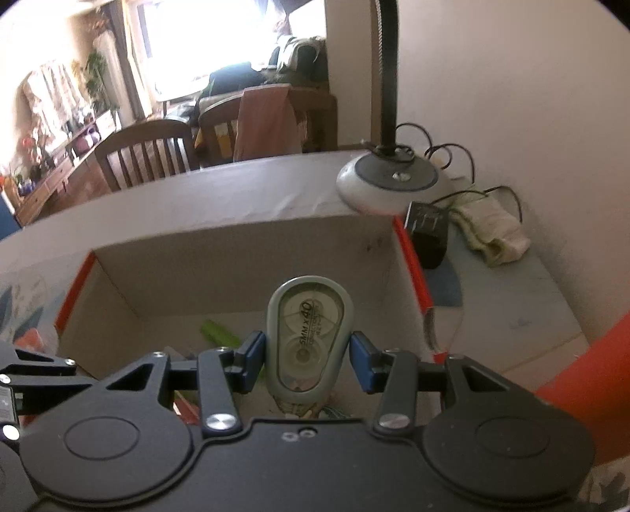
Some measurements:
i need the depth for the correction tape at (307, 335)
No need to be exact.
Maybe 6 in.
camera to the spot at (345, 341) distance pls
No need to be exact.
Close to 5 in.
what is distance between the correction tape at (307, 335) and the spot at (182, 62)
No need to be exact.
191 in or so.
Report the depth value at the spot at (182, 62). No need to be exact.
About 130 in from the camera.
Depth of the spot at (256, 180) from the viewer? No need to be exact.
Approximately 19 in.
